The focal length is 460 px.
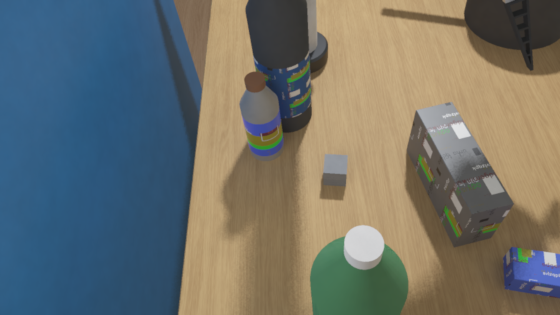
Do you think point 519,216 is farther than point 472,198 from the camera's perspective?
Yes

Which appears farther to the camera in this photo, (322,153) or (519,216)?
(322,153)

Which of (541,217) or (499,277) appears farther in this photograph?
(541,217)

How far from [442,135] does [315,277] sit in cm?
34.6

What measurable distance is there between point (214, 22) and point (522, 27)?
24.77 inches

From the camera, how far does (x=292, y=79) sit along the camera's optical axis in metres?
0.710

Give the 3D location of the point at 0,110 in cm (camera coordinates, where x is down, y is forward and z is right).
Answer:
(-5.6, 55.0, -33.4)

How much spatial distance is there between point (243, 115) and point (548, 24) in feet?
1.907

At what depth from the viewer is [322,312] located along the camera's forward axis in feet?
1.335

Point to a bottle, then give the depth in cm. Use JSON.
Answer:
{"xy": [261, 118], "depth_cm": 69.1}

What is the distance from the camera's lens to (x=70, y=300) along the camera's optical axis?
679 mm

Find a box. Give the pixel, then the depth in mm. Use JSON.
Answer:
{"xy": [457, 175], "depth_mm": 616}

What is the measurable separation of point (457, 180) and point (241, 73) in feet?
1.555

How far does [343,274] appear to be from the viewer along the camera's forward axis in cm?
37.3

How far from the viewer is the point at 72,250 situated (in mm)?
692

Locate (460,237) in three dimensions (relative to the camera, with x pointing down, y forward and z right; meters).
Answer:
(0.111, 0.639, 0.251)

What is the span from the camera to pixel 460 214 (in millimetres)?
616

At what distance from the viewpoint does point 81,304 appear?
0.709 meters

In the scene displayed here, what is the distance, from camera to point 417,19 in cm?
95.7

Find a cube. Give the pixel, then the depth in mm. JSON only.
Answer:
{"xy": [335, 170], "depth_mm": 718}
